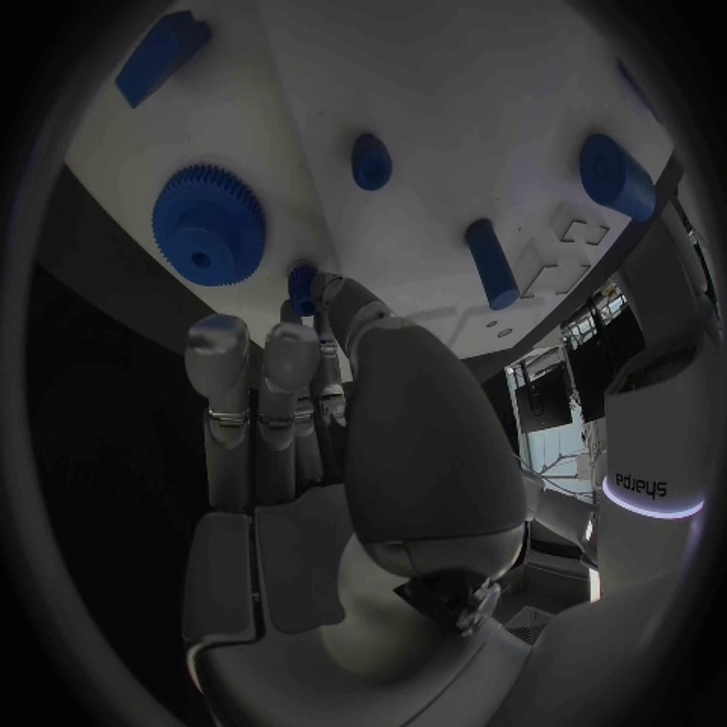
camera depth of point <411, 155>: 62 millimeters.
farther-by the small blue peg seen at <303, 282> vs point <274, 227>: 26 millimeters.
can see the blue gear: Yes.
